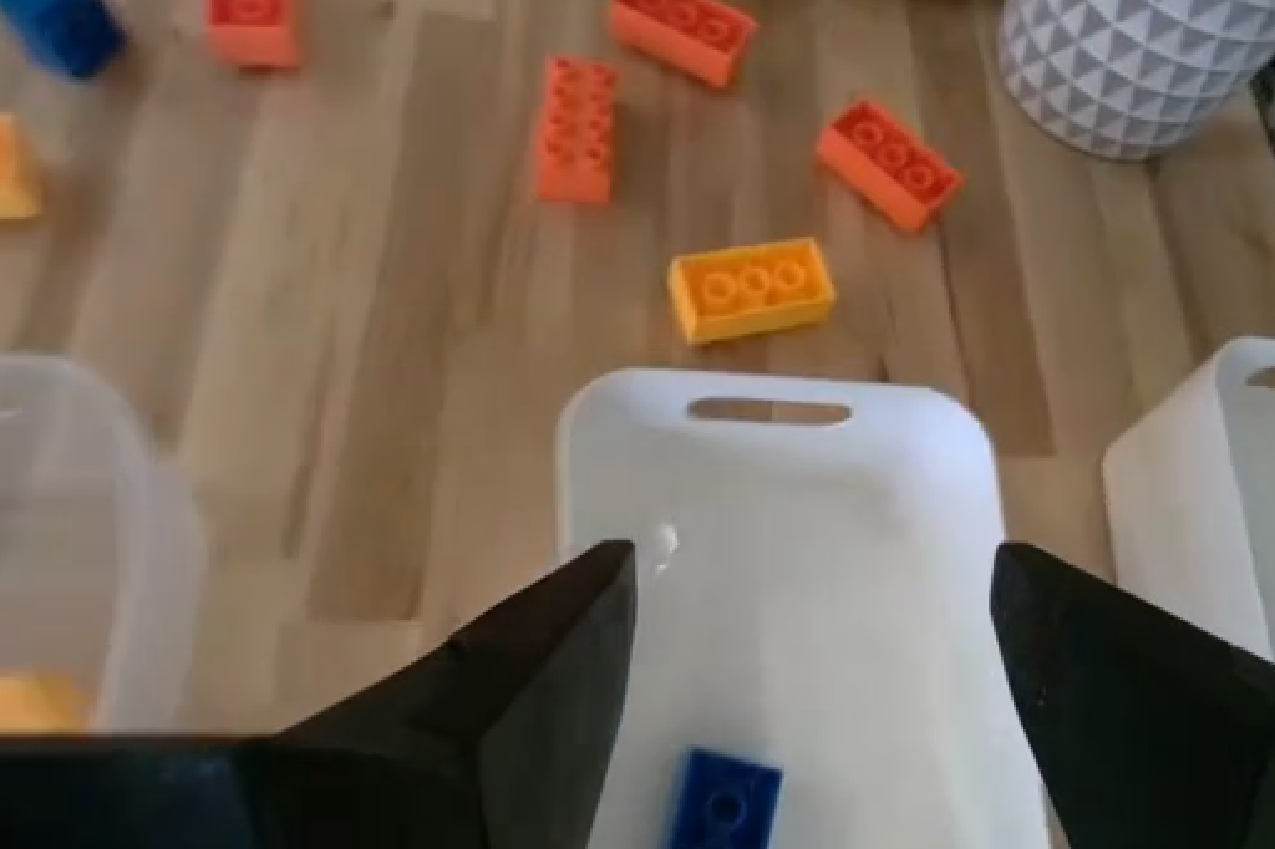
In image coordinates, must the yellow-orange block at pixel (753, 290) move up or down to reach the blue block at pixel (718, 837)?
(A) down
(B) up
(A) down
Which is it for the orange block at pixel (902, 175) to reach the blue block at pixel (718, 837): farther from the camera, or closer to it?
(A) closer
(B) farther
(A) closer
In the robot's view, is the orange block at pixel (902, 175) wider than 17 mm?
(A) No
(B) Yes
(B) Yes
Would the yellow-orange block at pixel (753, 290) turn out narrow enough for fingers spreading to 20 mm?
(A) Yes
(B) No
(B) No
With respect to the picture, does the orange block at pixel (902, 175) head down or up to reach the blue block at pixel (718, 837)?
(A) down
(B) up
(A) down
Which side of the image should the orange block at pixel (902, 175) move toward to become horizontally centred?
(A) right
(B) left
(B) left
